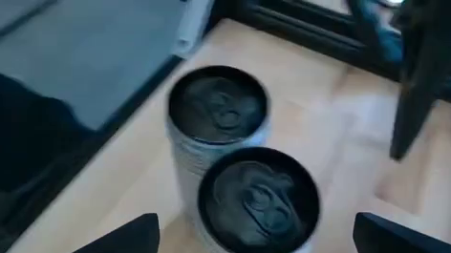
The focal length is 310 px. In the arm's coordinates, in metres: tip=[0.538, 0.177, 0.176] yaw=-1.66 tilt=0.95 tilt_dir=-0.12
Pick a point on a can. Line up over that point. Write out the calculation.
Can: at (258, 192)
Spot straight below the gripper: (254, 247)
Offset right in the picture ≈ 0.003 m
Offset up in the picture ≈ 0.025 m
Picture right, in the arm's axes = (cos(yaw), sin(yaw)) = (cos(-1.66), sin(-1.66)) = (-0.089, -0.996)
Picture up, in the arm's axes = (-sin(yaw), cos(yaw)) = (0.996, -0.089)
Move = offset right × picture right + offset up × picture up = 0.003 × (-0.089, -0.996) + 0.025 × (0.996, -0.089) = (0.025, -0.005) m
New position = tip + move = (0.538, 0.177) + (0.025, -0.005) = (0.563, 0.172) m
Distance to move = √(0.025² + (-0.005)²) = 0.025 m
Lined up before the move (within 0.02 m)? 0.025 ≥ 0.02, so no
